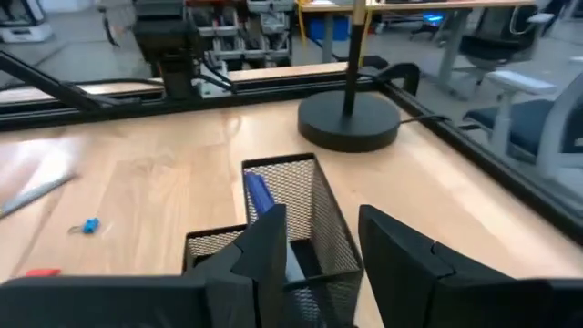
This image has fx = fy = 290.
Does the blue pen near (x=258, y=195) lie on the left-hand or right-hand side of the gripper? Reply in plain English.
Hmm, left.
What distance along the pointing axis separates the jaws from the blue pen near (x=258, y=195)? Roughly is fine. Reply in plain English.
Around 3 inches forward.
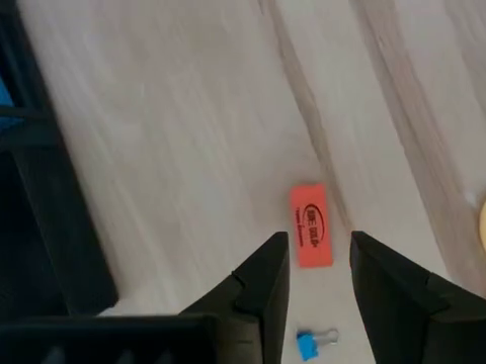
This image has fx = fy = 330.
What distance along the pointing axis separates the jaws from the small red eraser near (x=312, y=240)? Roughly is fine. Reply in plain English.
Around 3 inches forward.
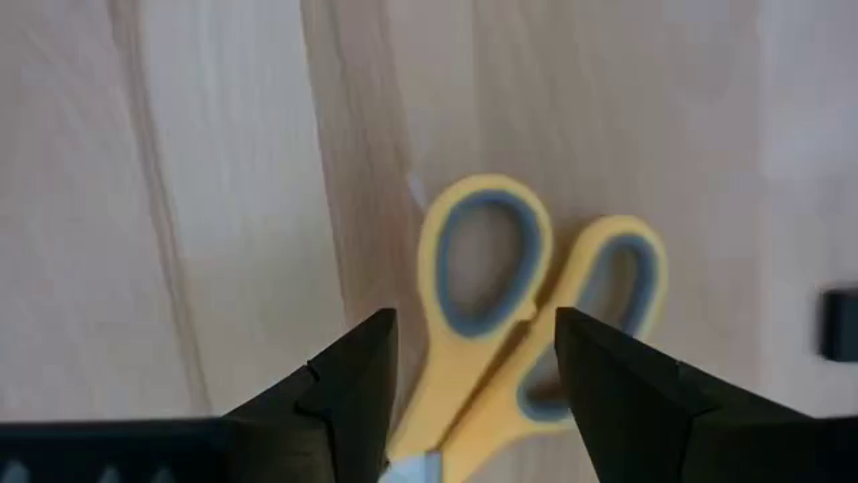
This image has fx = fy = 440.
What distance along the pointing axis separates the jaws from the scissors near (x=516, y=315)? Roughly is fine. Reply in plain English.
Around 1 inch forward.
